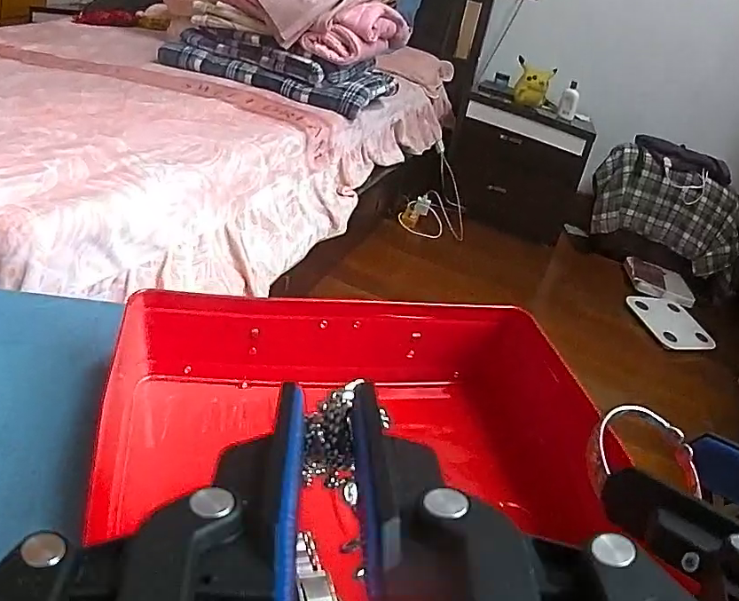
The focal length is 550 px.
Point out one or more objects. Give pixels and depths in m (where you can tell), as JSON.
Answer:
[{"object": "silver bangle", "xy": [635, 423]}, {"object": "silver chain necklace", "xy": [334, 441]}, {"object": "red tray", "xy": [183, 395], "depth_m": 0.310}]

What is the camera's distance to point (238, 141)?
901 mm

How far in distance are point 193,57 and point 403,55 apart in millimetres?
945

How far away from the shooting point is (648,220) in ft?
6.181

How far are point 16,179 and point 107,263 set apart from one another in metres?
0.164

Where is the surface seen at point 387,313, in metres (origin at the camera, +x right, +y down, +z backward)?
(0.011, 0.008, -0.324)

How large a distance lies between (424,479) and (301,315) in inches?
8.82

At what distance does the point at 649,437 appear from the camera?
3.845 ft

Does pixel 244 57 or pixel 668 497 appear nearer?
pixel 668 497

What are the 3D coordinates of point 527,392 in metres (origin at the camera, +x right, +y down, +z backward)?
(0.098, 0.058, -0.326)

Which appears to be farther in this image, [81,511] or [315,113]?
[315,113]

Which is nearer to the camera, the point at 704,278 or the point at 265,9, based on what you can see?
the point at 265,9

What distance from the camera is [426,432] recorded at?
0.332 meters

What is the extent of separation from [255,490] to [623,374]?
1484 millimetres

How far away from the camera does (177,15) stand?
1.559m

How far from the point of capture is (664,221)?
6.114ft

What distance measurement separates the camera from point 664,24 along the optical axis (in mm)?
1777

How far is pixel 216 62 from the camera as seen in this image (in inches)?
48.64
